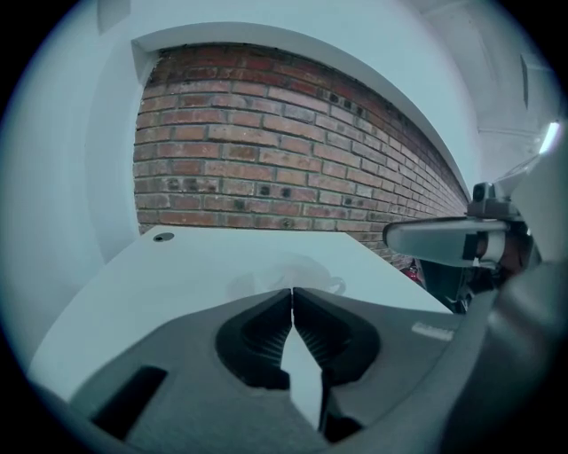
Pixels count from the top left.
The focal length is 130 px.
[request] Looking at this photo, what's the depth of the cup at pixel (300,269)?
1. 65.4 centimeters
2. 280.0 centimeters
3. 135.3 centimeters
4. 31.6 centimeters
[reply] 4.
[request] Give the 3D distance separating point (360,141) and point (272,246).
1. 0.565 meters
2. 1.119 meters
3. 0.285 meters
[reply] 1.
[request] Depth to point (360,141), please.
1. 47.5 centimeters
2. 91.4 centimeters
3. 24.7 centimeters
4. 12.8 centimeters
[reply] 1.
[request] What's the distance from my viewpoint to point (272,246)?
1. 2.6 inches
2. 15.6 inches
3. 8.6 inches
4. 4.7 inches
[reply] 2.
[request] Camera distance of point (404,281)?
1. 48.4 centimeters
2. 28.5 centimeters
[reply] 2.
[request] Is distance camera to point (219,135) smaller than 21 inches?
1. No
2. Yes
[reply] 2.
